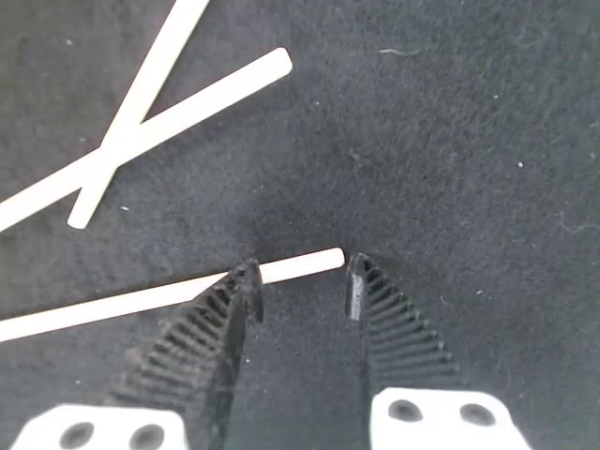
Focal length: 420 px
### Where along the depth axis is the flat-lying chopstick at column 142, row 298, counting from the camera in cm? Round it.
15

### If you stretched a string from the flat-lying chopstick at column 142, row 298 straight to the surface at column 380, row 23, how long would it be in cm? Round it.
12

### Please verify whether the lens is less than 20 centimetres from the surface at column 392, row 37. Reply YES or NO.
YES

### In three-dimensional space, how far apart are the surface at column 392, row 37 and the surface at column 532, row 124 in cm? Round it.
5

